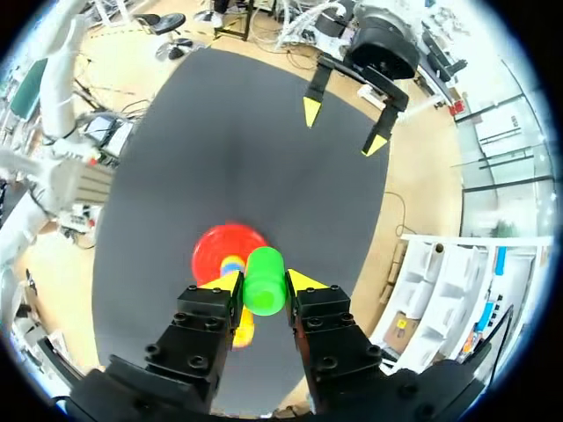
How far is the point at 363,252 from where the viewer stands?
1.449 feet

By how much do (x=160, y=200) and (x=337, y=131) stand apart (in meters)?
0.46

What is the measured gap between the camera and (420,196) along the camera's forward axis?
137.6 cm

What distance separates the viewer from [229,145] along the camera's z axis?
38.8cm

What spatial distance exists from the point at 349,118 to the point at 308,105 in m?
0.33

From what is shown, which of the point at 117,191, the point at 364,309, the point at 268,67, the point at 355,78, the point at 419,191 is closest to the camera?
the point at 355,78

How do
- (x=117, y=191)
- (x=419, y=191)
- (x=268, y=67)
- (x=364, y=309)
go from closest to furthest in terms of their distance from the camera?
(x=117, y=191), (x=268, y=67), (x=364, y=309), (x=419, y=191)

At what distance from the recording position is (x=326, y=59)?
166mm

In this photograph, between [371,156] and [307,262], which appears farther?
[371,156]

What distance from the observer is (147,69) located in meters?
0.94

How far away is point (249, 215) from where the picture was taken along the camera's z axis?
0.39 m

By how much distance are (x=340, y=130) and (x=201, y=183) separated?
37.4cm

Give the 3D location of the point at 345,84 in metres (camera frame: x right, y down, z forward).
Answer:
(0.642, -1.040, 1.263)

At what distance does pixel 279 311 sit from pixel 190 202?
324 millimetres

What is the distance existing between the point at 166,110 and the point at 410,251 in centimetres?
174.0

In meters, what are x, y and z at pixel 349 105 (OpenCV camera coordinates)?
(0.233, -0.297, 0.457)

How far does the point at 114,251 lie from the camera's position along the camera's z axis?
1.069ft

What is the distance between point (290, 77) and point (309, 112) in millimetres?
320

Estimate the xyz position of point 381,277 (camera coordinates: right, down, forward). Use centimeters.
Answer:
(91.0, 59.4, 125.3)

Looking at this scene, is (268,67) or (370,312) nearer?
(268,67)

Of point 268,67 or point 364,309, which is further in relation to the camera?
point 364,309

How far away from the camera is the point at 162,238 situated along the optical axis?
1.160ft

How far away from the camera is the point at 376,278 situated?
124.6 cm
